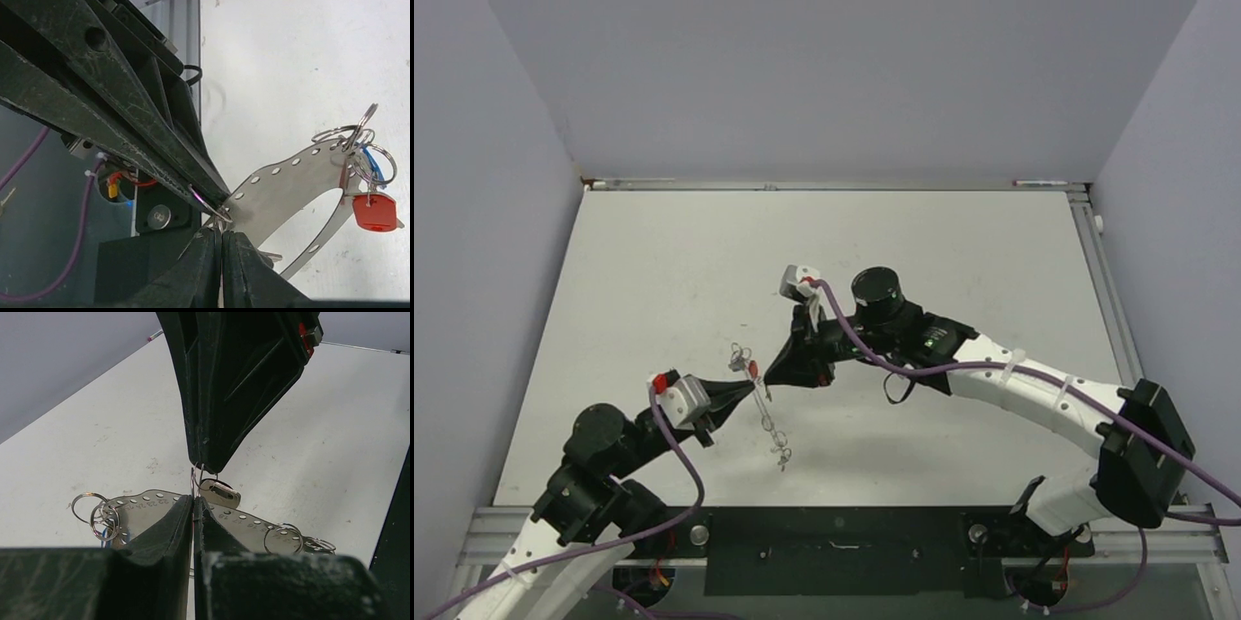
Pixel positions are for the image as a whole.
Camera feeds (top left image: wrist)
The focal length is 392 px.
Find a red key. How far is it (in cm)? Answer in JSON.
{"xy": [374, 212], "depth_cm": 19.4}
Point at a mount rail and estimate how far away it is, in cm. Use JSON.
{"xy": [170, 21], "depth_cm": 58.1}
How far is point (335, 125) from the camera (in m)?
0.414
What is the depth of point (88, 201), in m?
0.504
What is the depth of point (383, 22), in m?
0.442
